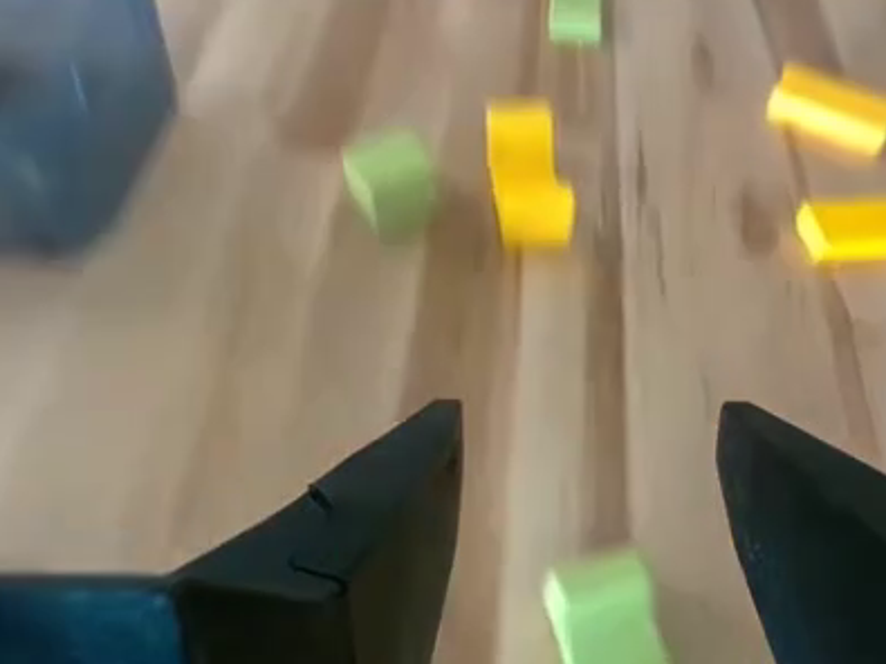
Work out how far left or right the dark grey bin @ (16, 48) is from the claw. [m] 0.282 m left.
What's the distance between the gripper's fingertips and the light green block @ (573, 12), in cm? 36.1 cm.
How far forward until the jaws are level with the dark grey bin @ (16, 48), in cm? 30.0 cm.
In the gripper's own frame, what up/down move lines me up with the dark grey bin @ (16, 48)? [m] 0.057 m up.
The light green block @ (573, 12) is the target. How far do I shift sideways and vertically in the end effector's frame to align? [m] 0.009 m right; 0.075 m up.
